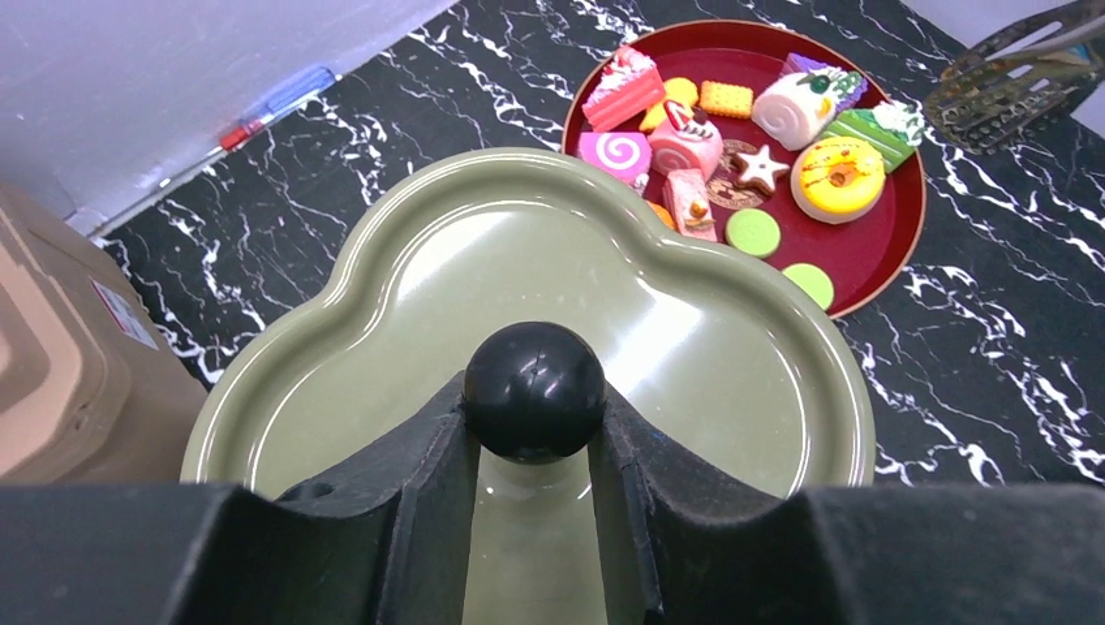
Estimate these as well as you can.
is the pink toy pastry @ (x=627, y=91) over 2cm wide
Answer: yes
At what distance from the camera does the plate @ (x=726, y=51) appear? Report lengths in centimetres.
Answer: The camera is 53.3cm from the plate @ (x=726, y=51).
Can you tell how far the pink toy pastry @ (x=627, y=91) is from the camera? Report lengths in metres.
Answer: 0.476m or so.
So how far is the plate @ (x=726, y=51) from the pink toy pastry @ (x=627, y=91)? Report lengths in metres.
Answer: Estimated: 0.134m.
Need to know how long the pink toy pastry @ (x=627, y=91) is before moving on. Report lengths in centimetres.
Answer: It's about 7.0cm long.
